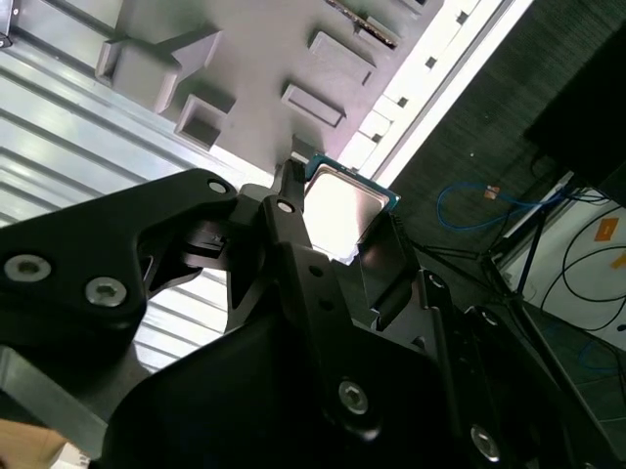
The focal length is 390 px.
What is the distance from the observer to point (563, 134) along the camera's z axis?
108.6cm

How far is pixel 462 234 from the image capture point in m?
1.436

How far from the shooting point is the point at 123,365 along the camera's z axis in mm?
68

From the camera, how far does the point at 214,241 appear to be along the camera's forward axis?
109 mm

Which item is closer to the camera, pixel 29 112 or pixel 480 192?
pixel 29 112

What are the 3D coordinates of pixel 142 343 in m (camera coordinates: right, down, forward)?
(-0.233, 0.152, 0.527)

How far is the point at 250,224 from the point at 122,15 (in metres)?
0.297

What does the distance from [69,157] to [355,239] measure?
0.348 meters

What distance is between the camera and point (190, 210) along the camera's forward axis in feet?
0.314

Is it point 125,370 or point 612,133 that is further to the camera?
point 612,133

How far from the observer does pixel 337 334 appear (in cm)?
7.6

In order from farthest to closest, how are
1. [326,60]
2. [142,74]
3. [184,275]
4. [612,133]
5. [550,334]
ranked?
[550,334] → [612,133] → [326,60] → [142,74] → [184,275]

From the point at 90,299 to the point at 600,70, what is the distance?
4.547 ft

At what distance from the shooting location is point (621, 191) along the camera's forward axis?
2.999 ft

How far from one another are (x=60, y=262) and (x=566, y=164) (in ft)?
4.016

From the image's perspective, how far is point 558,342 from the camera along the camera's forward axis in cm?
178.0

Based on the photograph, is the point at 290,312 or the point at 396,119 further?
the point at 396,119

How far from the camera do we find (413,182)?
51.94 inches

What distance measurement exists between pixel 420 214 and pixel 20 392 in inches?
55.11

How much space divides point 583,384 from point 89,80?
244.6 cm

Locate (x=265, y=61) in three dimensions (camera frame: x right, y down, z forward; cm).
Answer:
(-3.9, -14.5, 32.6)

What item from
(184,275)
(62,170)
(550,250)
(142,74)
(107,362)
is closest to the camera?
(107,362)

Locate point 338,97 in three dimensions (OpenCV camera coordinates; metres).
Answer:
(0.024, -0.120, 0.342)
